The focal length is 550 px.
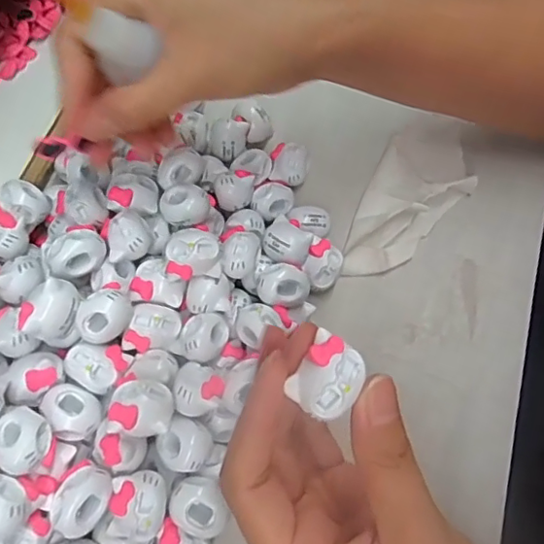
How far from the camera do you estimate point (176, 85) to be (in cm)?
20.8

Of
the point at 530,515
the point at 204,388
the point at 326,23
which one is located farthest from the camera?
the point at 530,515

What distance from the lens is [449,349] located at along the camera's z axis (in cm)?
29.0

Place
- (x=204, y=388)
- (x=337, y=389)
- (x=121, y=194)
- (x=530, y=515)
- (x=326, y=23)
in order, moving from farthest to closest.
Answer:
(x=530, y=515) → (x=121, y=194) → (x=204, y=388) → (x=326, y=23) → (x=337, y=389)

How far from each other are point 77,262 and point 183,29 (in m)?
0.11

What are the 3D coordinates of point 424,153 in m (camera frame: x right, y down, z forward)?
(0.094, -0.074, 0.326)

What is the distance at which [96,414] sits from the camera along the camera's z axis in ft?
0.80

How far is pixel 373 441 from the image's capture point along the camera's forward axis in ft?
0.58

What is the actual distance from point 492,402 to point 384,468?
0.13 metres

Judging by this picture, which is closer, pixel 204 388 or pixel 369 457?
pixel 369 457

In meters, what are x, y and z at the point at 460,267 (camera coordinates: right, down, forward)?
(0.106, -0.004, 0.306)

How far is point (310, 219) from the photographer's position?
0.29 metres

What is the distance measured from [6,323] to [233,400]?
105 mm

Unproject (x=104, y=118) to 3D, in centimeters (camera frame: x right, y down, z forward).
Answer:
(-6.6, -6.1, 21.1)

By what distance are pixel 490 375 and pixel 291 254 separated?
120mm

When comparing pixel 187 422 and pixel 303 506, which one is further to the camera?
pixel 187 422

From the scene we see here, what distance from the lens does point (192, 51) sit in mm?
203

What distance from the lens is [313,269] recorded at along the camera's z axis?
28.5 cm

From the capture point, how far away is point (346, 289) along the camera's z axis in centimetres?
29.9

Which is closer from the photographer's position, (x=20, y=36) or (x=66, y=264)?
(x=66, y=264)

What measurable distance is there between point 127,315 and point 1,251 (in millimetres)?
73

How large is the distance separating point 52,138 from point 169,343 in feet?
0.34

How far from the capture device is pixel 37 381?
0.24 metres
